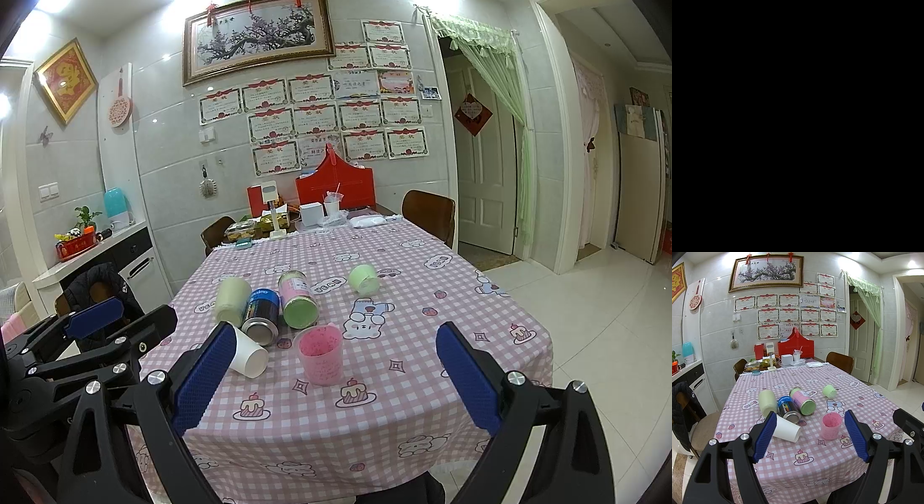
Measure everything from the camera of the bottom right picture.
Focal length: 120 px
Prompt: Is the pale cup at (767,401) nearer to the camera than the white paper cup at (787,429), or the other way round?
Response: the white paper cup

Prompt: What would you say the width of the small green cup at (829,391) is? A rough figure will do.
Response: 7 cm

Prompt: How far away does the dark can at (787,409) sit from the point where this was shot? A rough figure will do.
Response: 39 cm

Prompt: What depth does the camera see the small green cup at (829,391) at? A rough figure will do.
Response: 54 cm

